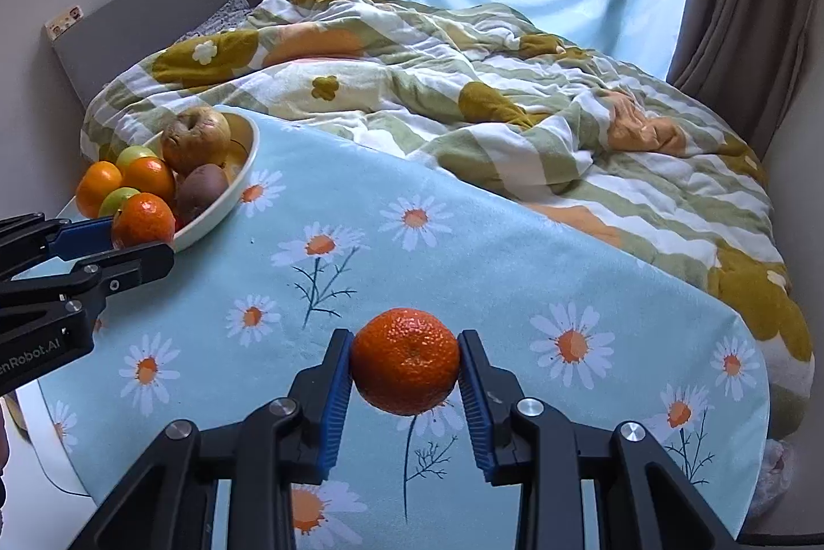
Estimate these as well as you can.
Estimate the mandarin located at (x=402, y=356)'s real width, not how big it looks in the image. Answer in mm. My estimate is 35 millimetres.
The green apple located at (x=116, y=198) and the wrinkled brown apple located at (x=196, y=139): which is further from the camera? The wrinkled brown apple is more distant.
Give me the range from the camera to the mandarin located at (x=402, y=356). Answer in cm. It's about 10.2 centimetres away.
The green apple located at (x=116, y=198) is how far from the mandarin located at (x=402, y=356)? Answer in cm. They're about 26.3 centimetres apart.
